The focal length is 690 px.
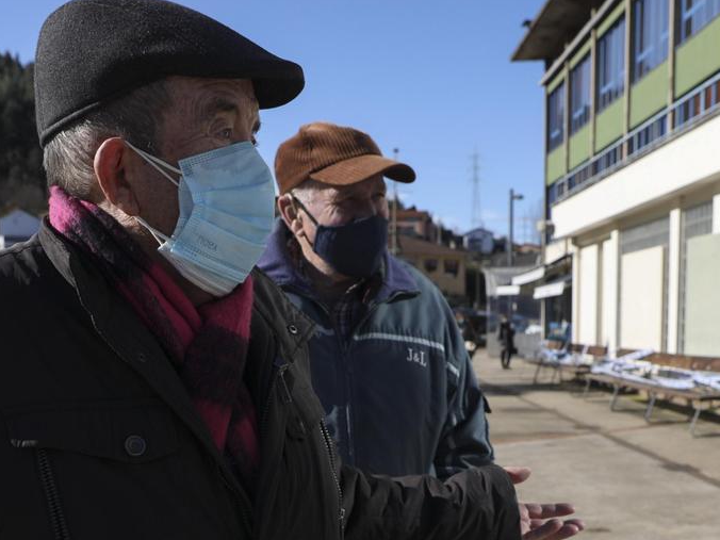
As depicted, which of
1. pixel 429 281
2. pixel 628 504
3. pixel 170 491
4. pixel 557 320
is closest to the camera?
pixel 170 491

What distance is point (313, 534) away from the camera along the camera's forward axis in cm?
116

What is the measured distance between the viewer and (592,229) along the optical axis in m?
19.3

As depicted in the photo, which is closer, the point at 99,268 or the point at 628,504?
the point at 99,268

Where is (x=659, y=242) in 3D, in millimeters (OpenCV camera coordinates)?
(6369, -590, 15235)

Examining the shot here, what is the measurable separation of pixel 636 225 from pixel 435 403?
15.8 metres

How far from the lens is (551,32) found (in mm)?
23661

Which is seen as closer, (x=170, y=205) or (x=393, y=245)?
(x=170, y=205)

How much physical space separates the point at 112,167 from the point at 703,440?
28.6 feet

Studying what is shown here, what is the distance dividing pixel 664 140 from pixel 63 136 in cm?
1411

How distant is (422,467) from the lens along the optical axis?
7.45 ft

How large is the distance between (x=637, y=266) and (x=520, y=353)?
847cm

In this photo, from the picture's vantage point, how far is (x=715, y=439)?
8393 millimetres

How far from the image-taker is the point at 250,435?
1.15 m

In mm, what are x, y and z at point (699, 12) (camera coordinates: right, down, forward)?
(6932, -5290, 14701)

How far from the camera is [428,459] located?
7.53 feet

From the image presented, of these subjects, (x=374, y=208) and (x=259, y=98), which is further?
(x=374, y=208)

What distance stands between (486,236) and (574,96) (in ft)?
50.6

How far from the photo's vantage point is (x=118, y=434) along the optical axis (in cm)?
94

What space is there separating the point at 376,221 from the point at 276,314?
1.11 m

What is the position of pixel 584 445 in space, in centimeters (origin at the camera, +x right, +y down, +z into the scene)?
(249, 197, 793)

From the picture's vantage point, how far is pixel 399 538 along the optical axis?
153 centimetres

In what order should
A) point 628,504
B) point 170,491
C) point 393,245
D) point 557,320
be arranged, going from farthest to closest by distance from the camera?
point 393,245 → point 557,320 → point 628,504 → point 170,491
